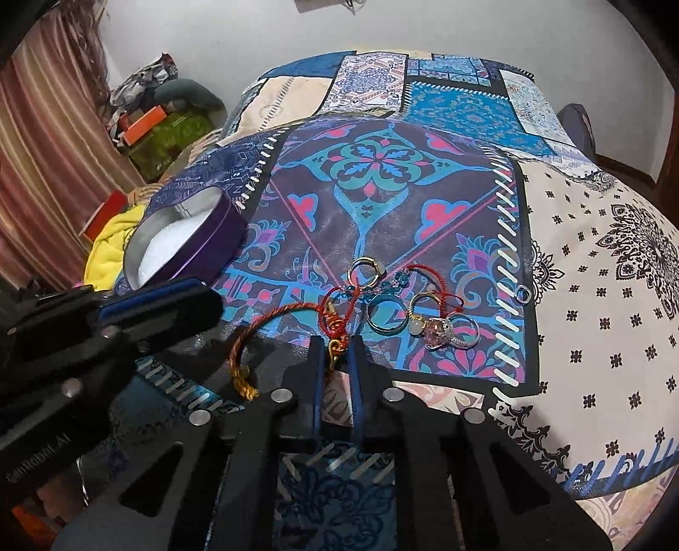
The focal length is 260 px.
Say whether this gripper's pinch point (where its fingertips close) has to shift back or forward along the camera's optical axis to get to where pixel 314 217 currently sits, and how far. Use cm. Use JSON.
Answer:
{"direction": "forward", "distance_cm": 4.0}

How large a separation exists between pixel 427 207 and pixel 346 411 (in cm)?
12.1

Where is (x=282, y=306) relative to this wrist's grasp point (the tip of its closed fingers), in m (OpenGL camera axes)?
(-0.028, 0.022, -0.016)

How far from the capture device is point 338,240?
0.159 meters

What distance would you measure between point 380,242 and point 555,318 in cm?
10.9

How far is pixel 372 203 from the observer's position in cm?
15.8

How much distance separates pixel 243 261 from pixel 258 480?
145 millimetres

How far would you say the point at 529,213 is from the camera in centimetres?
12.8

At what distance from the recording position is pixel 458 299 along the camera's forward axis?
12.8cm

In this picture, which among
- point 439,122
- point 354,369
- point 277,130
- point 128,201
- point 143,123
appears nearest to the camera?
point 354,369

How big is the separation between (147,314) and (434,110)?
1.631 ft

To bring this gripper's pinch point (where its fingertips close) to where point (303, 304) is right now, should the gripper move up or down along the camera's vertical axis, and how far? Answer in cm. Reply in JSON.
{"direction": "up", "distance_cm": 2.3}

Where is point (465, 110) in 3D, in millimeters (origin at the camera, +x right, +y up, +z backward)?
(244, 307, -355)

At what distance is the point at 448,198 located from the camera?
0.474 ft

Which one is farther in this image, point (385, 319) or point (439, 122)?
point (439, 122)

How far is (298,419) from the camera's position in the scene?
0.069 meters

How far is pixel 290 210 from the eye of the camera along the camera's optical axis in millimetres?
181

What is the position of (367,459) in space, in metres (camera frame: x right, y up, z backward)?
(0.014, -0.071, -0.086)

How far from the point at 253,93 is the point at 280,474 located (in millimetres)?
683

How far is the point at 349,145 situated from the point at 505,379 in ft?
0.630

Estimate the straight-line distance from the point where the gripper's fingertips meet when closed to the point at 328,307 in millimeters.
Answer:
25

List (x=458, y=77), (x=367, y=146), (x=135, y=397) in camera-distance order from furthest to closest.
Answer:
(x=458, y=77) > (x=367, y=146) > (x=135, y=397)

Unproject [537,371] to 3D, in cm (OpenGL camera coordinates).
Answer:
(9.5, -4.2, -8.7)

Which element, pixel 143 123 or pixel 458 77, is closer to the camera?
pixel 458 77

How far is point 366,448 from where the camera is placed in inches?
2.53

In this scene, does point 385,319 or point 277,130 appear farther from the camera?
point 277,130

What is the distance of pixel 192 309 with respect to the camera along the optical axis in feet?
0.295
